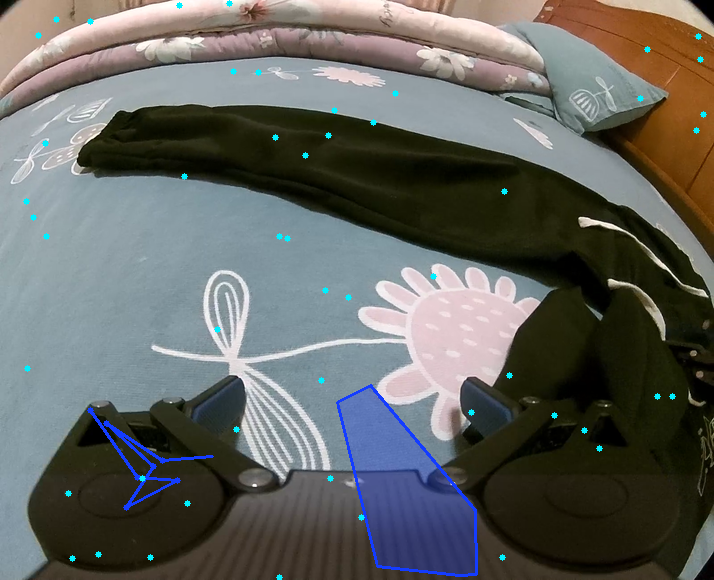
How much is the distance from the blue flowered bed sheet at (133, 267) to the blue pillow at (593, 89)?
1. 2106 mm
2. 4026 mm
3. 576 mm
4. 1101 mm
4
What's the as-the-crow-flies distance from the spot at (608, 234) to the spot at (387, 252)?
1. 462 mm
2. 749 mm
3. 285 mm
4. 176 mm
3
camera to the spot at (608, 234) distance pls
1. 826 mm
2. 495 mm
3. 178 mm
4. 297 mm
4
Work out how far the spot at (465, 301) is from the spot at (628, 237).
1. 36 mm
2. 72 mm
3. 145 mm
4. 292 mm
4
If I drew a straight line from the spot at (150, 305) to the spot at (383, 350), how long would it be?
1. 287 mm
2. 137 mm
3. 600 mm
2
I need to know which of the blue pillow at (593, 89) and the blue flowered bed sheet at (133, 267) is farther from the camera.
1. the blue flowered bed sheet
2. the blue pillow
2
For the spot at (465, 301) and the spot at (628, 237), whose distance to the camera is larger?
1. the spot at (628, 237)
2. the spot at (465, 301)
1
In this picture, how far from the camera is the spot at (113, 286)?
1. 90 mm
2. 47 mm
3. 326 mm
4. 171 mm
4
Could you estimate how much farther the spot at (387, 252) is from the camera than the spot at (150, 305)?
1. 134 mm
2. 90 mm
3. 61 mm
3
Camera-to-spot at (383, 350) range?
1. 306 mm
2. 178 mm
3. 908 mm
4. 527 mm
2
